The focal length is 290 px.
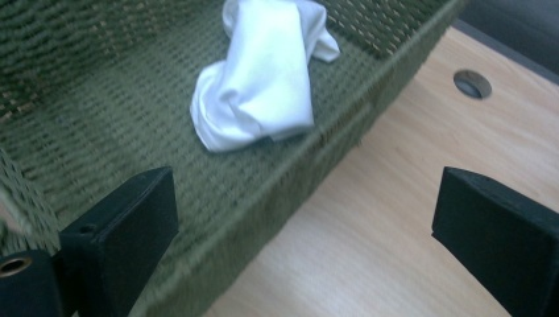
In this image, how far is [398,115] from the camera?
32.4 centimetres

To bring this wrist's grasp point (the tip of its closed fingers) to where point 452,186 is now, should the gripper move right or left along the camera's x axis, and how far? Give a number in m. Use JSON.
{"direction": "right", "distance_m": 0.042}

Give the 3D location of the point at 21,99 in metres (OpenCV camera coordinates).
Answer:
(-0.241, -0.055, 0.267)

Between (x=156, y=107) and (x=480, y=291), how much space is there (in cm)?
34.4

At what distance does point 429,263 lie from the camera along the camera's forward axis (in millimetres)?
251

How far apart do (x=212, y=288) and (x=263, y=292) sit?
0.060 m

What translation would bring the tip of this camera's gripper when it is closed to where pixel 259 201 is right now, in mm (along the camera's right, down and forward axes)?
(-19, 15, 28)

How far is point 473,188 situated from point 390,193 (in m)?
0.211

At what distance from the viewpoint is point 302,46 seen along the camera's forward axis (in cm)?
26.1

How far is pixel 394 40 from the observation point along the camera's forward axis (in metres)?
0.336

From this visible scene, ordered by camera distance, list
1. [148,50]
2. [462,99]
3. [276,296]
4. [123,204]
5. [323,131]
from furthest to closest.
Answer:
1. [462,99]
2. [148,50]
3. [276,296]
4. [323,131]
5. [123,204]

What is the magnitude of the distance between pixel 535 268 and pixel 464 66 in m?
0.394

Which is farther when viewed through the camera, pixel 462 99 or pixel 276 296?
pixel 462 99

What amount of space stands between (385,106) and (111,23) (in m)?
0.289

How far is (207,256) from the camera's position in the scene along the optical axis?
12.9 centimetres

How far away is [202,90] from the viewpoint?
0.272 meters

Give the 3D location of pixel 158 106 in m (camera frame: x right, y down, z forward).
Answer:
(-0.122, -0.053, 0.291)

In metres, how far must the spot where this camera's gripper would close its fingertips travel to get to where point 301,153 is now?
0.039

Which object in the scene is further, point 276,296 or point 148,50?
point 148,50

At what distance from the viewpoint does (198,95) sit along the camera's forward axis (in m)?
0.273

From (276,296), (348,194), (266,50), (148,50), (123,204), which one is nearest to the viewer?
(123,204)

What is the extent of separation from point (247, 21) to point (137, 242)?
9.38 inches

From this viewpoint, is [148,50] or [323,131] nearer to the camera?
[323,131]

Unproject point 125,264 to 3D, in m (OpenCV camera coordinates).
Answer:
(-0.035, 0.024, 0.064)

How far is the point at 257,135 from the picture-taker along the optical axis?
0.845 ft

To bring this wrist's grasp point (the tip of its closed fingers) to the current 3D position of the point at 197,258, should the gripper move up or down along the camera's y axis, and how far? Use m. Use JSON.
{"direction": "down", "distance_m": 0.036}

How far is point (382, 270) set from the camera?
0.803 ft
